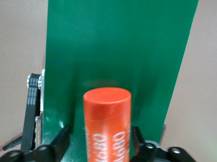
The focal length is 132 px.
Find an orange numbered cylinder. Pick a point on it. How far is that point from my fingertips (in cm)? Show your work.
Where the fingertips would meet: pixel (101, 132), depth ≈ 16.4 cm
Orange numbered cylinder: pixel (108, 125), depth ≈ 11.0 cm
Forward = object depth - fingertip depth = 11.0 - 16.4 = -5.4 cm
Right of the fingertips ≈ 0.9 cm
Down from the fingertips ≈ -2.6 cm
Straight-line distance = √(forward² + right² + down²) = √((-5.4)² + 0.9² + (-2.6)²) = 6.1 cm
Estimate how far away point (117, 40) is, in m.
0.136
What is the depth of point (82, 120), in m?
0.153
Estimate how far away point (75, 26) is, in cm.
12.7
